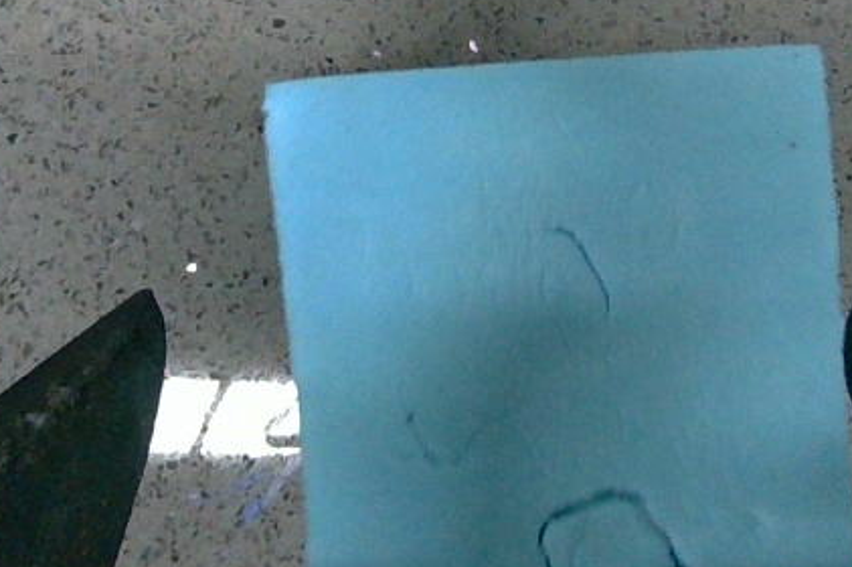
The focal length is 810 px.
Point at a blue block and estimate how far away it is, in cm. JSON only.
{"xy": [565, 302], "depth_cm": 8.2}
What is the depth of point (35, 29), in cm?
19.3
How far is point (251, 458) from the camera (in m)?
0.190
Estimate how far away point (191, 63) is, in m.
0.196
